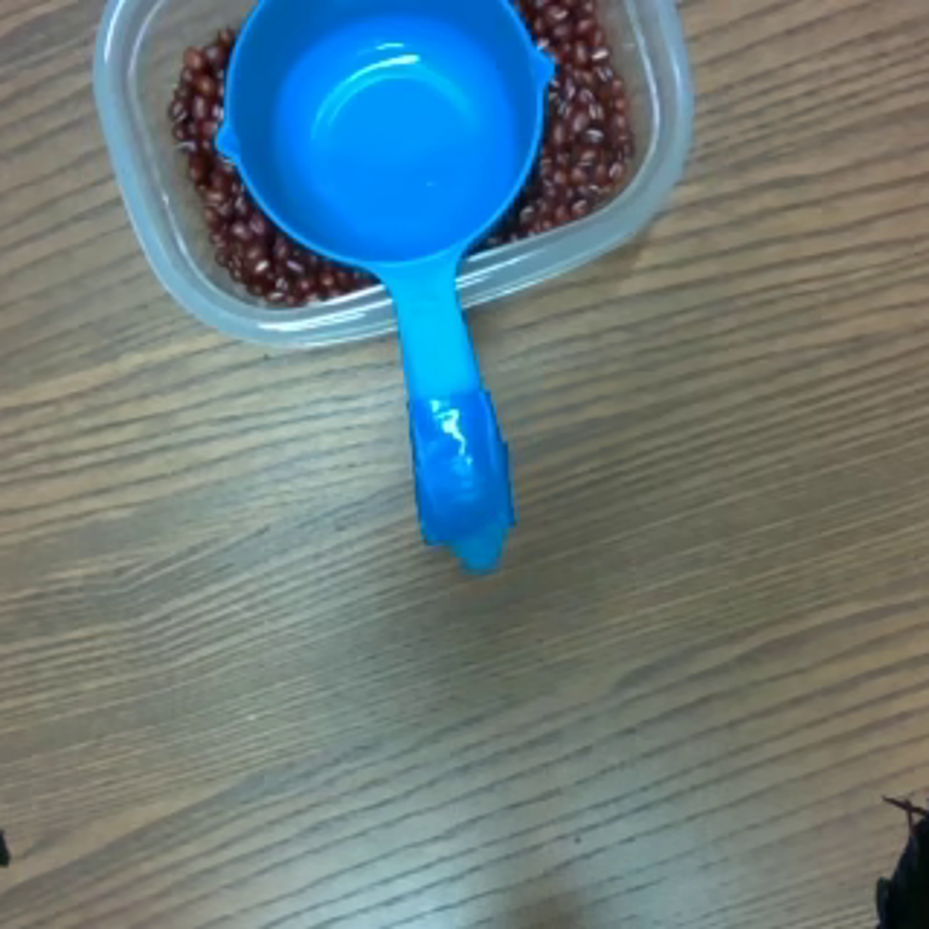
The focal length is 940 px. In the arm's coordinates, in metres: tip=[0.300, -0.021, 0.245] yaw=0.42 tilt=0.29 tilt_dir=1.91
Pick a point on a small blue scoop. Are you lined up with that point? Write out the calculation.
Small blue scoop: pixel (387, 88)
Spot straight below the gripper: (429, 554)
Gap right in the image ≈ -0.014 m
Gap up in the image ≈ 0.139 m
Image right, in the arm's axes = (cos(yaw), sin(yaw)) = (cos(0.42), sin(0.42)) = (0.913, 0.408)
Image up, in the arm's axes = (-sin(yaw), cos(yaw)) = (-0.408, 0.913)
Move = gap right × image right + gap up × image up = -0.014 × (0.913, 0.408) + 0.139 × (-0.408, 0.913) = (-0.069, 0.121) m
New position = tip + move = (0.300, -0.021) + (-0.069, 0.121) = (0.231, 0.100) m
Distance to move = √((-0.069)² + 0.121²) = 0.139 m
Lined up (within 0.02 m)? 0.139 ≥ 0.02, so no
